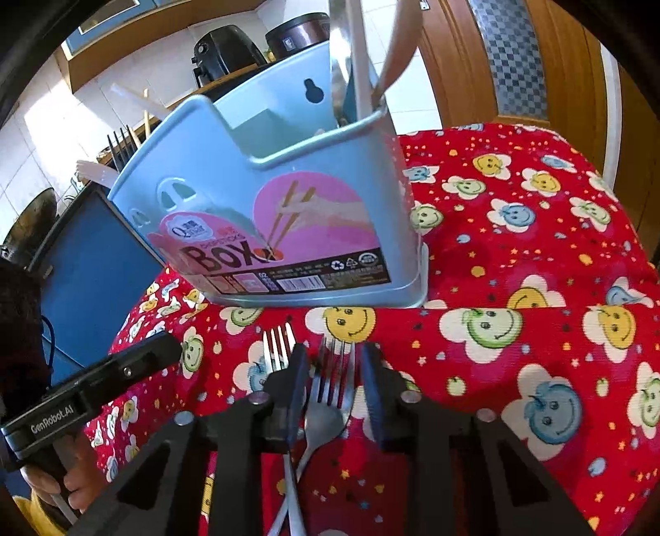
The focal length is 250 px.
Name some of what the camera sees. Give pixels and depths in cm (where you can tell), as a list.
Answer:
- worktop [536,264]: 11.3 cm
- pale blue box [288,205]: 9.6 cm
- dark cooker [225,49]

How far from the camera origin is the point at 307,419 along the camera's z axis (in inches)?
4.53

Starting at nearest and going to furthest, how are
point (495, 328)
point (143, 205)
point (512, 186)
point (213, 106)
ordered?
point (213, 106) → point (495, 328) → point (143, 205) → point (512, 186)

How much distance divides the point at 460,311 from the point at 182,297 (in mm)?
274

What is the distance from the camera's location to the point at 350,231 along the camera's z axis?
10.3 cm

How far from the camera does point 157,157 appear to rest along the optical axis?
0.08m

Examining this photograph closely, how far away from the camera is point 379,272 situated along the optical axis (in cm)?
12.0

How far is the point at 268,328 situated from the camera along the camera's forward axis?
5.98 inches

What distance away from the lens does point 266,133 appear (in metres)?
0.11

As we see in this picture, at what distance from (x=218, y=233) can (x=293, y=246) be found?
38 mm

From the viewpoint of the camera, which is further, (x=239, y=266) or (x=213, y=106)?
(x=239, y=266)

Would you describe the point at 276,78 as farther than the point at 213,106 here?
Yes

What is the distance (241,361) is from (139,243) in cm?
56.0

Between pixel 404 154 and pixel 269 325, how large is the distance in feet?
0.74

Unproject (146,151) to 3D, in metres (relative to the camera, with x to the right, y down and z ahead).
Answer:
(-0.084, -0.061, 0.080)

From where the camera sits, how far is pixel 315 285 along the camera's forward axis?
135mm

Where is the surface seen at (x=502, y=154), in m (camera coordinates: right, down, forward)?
(0.168, -0.129, 0.180)

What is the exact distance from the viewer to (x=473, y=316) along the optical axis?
10.2 centimetres
